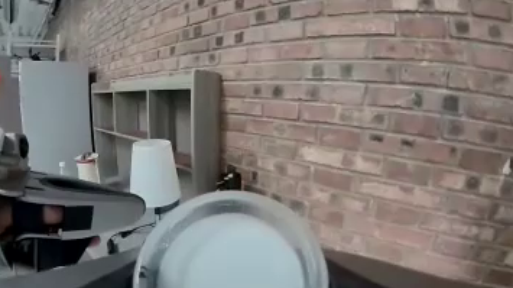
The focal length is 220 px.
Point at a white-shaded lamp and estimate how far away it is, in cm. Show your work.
Pixel: (155, 180)
Endpoints: (155, 139), (155, 212)
Span in the image = 212 - 139 = 73 px
Actual span ≈ 20.4 cm
Distance = focal length · actual span / span in the image = 220 · 20.4 / 73 = 61.5 cm
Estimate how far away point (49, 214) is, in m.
0.122
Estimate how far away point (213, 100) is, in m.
0.737
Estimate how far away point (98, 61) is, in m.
1.432
